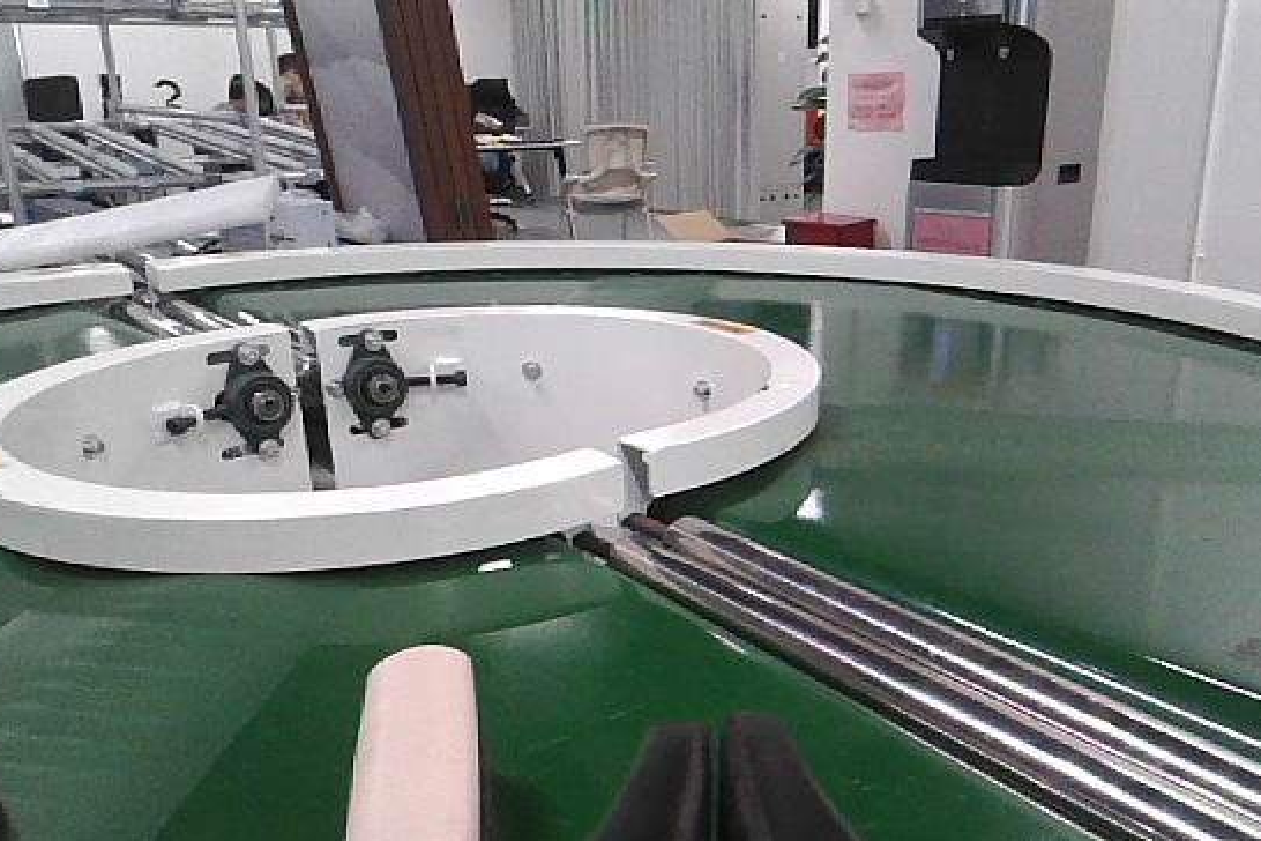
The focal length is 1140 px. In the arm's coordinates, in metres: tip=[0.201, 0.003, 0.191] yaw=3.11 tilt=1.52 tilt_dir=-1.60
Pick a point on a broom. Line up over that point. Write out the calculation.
Broom: at (416, 786)
Going straight down, the gripper lands: below the image
Offset right in the image ≈ -0.080 m
Offset up in the image ≈ 0.177 m
Image right, in the arm's axes = (cos(yaw), sin(yaw)) = (cos(3.11), sin(3.11)) = (-1.000, 0.032)
Image up, in the arm's axes = (-sin(yaw), cos(yaw)) = (-0.032, -1.000)
Move = offset right · image right + offset up · image up = -0.080 · (-1.000, 0.032) + 0.177 · (-0.032, -1.000) = (0.074, -0.180) m
Goal = tip + move = (0.201, 0.003) + (0.074, -0.180) = (0.275, -0.177) m
Distance to move = √(0.074² + (-0.180)²) = 0.195 m
Lined up before the move (within 0.02 m)? 0.195 ≥ 0.02, so no
